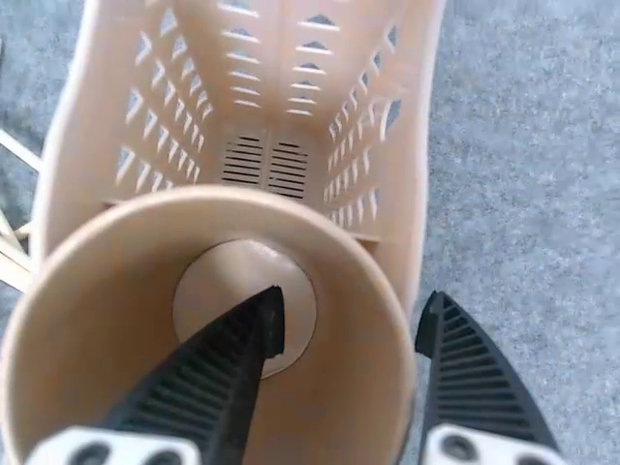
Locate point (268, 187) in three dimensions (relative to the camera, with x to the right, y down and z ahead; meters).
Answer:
(-0.021, -0.023, 0.250)

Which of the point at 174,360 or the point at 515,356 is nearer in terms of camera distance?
the point at 174,360

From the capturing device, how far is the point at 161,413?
0.278 ft

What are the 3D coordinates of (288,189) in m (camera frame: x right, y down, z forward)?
(-0.010, -0.022, 0.251)

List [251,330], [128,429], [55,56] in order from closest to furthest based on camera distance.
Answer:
[128,429] < [251,330] < [55,56]

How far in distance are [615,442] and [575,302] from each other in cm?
8.7

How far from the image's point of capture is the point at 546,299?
9.89 inches

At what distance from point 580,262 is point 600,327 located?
0.040m

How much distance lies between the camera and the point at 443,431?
3.04 inches

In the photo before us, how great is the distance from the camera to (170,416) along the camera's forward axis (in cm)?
8.5

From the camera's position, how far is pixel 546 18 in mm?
249

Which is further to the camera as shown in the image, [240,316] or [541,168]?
[541,168]

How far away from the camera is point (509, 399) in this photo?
88 millimetres

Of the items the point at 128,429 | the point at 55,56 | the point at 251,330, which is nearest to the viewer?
the point at 128,429

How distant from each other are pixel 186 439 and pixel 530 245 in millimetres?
227

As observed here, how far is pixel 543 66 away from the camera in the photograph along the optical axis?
249 millimetres

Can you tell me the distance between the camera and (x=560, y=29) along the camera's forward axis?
0.250 metres

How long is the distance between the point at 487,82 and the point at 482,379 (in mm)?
201

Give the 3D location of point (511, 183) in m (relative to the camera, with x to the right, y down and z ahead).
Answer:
(0.115, -0.025, 0.249)

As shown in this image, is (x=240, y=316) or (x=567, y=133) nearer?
(x=240, y=316)

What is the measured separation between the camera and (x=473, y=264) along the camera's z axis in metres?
0.249

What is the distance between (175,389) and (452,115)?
0.212 m

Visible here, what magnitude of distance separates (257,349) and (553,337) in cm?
21.1
